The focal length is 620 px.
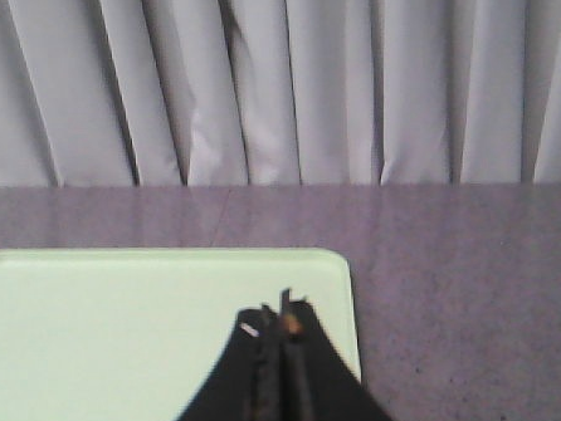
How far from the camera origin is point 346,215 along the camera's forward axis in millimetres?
723

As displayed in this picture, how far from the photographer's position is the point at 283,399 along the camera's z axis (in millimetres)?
92

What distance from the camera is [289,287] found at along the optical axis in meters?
0.58

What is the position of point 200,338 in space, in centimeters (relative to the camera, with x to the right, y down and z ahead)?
(-6.5, 10.4, 50.8)

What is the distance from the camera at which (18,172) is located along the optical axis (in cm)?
83.1

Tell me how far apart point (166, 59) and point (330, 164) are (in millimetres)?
246

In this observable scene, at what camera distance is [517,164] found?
2.561 feet

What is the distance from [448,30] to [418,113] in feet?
0.33

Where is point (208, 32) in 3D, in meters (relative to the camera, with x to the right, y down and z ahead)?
(-0.087, -0.214, 0.733)

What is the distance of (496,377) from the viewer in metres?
0.47

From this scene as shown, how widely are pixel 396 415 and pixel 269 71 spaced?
0.45 m

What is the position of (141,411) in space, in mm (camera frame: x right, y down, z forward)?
(-97, 140, 437)

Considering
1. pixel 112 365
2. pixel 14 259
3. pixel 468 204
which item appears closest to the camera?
pixel 112 365

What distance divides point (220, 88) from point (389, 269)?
12.52 inches

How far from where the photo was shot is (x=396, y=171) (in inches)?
31.06

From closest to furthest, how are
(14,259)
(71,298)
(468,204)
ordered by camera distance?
(71,298) → (14,259) → (468,204)

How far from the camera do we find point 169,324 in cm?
52.6

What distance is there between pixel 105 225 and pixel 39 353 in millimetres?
241

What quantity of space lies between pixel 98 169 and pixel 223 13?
0.865 ft

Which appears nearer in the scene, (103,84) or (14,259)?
(14,259)

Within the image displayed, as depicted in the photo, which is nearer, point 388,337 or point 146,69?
point 388,337

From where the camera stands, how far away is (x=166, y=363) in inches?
18.96

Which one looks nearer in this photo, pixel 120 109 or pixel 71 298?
pixel 71 298
